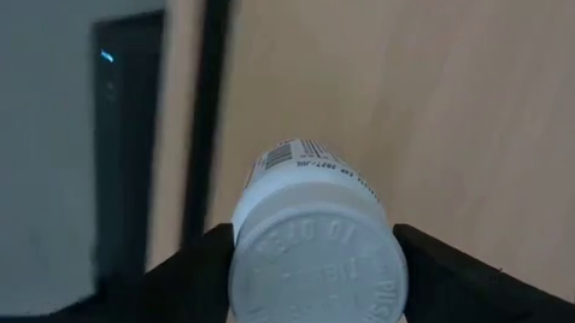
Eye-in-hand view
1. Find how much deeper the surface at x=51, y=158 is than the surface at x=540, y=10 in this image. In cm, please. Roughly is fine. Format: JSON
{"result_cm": 21}
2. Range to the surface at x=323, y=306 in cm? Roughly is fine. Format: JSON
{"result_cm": 9}
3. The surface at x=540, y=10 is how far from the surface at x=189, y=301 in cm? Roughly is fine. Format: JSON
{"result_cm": 19}
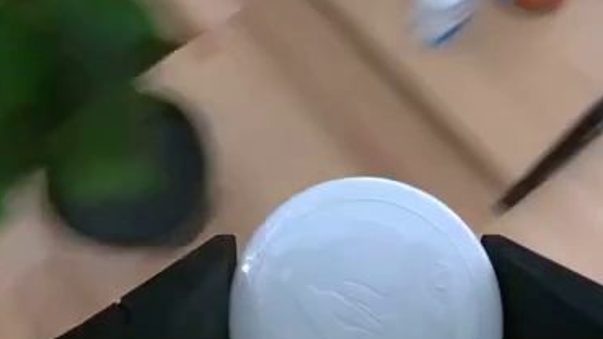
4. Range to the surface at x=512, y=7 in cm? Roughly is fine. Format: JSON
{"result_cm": 46}
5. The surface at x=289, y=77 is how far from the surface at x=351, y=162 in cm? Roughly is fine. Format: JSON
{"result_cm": 10}
